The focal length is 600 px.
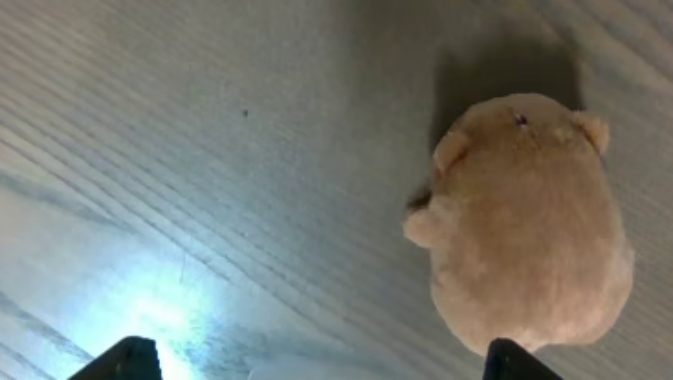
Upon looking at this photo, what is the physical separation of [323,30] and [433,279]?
13.0cm

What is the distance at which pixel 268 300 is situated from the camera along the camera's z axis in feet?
0.991

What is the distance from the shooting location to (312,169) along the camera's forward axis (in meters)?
0.297

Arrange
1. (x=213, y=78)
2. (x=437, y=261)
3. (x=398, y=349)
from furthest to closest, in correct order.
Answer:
(x=398, y=349) > (x=213, y=78) > (x=437, y=261)

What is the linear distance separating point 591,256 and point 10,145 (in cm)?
26.5

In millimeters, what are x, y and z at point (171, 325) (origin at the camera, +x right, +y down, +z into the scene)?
(-83, 68, 299)

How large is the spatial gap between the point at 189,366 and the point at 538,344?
16.8 cm

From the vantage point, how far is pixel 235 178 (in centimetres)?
29.4

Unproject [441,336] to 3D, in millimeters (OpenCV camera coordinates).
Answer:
(53, 75, 311)

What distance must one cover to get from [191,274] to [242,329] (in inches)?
1.50

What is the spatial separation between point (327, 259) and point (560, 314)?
0.380ft

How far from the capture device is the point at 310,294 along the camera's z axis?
0.303 metres

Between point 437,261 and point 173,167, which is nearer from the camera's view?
point 437,261

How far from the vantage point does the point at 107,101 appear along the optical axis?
0.286 meters

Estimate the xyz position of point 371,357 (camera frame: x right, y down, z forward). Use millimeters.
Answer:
(17, 85, 309)

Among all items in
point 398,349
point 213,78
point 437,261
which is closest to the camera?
point 437,261

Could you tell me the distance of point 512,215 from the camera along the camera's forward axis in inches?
8.84

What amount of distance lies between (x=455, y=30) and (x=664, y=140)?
0.122 metres

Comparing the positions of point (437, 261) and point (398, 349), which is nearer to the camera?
point (437, 261)

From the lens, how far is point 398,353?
31.0cm

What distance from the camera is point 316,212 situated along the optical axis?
0.299m

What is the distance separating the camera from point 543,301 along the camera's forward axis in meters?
0.226

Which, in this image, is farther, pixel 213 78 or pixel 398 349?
pixel 398 349
